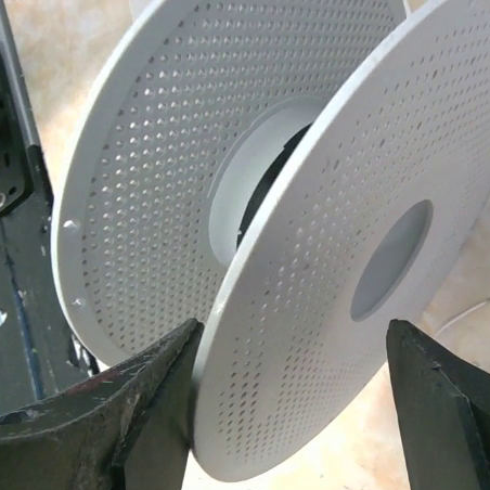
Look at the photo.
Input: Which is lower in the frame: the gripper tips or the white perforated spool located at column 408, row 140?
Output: The gripper tips
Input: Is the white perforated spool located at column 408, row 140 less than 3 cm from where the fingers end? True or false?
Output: False
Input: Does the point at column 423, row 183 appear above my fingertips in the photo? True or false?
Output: True
